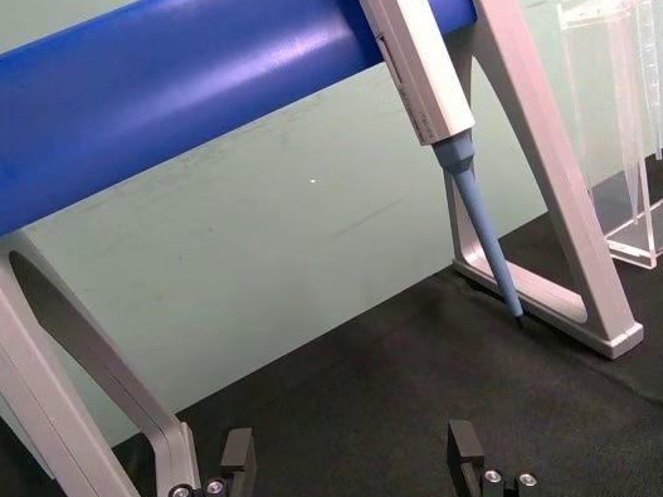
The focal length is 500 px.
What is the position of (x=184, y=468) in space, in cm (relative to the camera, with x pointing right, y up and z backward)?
(-9.9, -14.9, -33.3)

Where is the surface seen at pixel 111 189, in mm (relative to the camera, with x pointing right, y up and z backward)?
(-280, 75, -629)

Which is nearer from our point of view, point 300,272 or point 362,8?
point 362,8

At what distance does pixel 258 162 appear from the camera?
26.81 inches

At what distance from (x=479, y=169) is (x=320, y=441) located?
558 mm

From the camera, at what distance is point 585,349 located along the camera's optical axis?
305 millimetres

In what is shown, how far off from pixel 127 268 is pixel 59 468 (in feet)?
1.577

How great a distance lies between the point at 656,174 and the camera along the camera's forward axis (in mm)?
433

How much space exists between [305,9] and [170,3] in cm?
6.4

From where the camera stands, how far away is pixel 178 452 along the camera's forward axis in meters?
0.351

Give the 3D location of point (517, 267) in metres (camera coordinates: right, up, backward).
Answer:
(0.142, -0.014, -0.378)

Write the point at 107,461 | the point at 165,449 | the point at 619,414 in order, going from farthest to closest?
the point at 165,449, the point at 619,414, the point at 107,461

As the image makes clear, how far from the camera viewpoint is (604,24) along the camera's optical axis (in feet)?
0.989

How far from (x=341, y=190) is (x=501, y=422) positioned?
499 mm

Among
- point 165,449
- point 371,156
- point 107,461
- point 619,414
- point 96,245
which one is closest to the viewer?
point 107,461

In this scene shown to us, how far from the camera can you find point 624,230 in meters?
0.359

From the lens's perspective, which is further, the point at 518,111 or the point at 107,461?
the point at 518,111

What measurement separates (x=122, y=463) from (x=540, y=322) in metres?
0.326

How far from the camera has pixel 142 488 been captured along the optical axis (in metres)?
0.340

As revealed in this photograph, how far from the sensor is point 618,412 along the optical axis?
259mm

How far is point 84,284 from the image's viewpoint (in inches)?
25.76

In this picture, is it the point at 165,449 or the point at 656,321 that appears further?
the point at 165,449

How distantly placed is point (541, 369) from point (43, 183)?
0.957 ft
